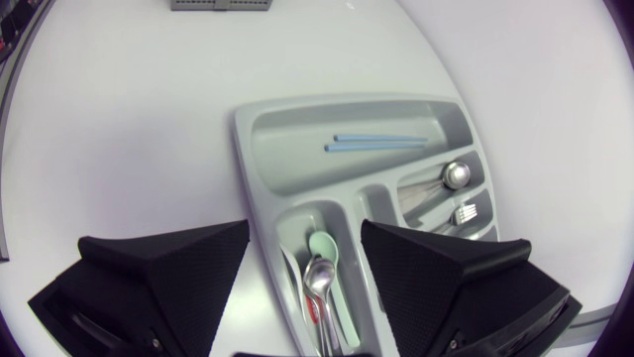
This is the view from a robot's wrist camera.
(1) How far does the pale green spoon at (323, 247) lie from the point of view of this shot? Round it. Don't use digits.
Solution: Eighteen centimetres.
(2) Is the fork at (466, 211) more than 60 centimetres from where the picture was taken? Answer yes or no.
Solution: No.
(3) i need the depth for the organizer at (298, 148)
Round it. Don't use digits.
Solution: Twenty-two centimetres.
(4) Need the closer of the metal spoon at (319, 282) and the spot at pixel (388, 267) to the camera.
Solution: The spot at pixel (388, 267).
(5) Depth of the spot at pixel (251, 21) from the viewer? Round it. Don't use digits.
Solution: Twenty-five centimetres.
(6) Calculate the distance from the organizer at (298, 148) to the metal spoon at (319, 282). Round it. Don't use digits.
Solution: Thirteen centimetres.
(7) From the viewpoint of this shot, is the spot at pixel (262, 205) under 10 centimetres away? Answer yes or no.
Solution: No.
